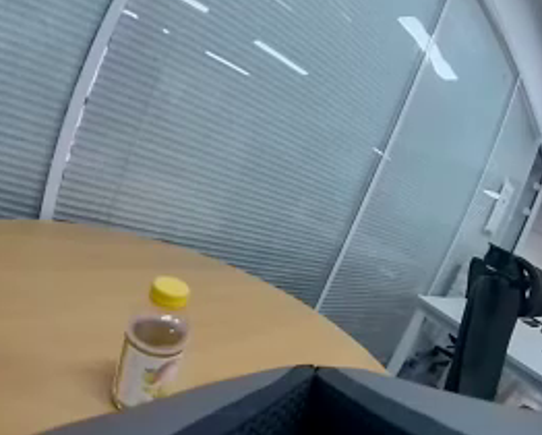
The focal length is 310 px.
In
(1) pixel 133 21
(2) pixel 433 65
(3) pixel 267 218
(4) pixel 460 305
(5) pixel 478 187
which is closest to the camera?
(1) pixel 133 21

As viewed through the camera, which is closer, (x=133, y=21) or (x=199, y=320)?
(x=199, y=320)

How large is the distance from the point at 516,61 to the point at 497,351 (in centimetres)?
192.2

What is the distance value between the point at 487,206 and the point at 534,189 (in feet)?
5.412

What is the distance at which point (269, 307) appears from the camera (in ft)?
2.495

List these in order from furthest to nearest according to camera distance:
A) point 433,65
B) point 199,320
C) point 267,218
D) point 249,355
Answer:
1. point 433,65
2. point 267,218
3. point 199,320
4. point 249,355

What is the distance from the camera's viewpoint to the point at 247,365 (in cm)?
50.4

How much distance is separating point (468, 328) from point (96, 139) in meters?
1.065

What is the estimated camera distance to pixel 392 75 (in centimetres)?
115.6

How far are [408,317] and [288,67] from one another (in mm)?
1834

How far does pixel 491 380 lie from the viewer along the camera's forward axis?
29.36 inches

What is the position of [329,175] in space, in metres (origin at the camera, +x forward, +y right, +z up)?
(1.186, 0.226, 0.165)

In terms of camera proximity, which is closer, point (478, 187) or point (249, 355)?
point (249, 355)

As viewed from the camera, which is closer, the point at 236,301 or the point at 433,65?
the point at 236,301

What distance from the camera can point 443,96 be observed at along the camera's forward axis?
4.454 feet

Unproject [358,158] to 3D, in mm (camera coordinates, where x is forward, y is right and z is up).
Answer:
(1228, 356, 243)

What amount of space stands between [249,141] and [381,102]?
60.2 centimetres

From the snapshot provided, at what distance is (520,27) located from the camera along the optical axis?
152.6 centimetres

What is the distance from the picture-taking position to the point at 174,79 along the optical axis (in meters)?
0.806

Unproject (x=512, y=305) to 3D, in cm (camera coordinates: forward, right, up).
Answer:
(75.9, 72.0, -27.3)

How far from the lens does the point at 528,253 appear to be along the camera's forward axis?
3.623 m

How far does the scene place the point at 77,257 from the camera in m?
0.630

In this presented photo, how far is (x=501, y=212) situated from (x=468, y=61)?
5.040 feet
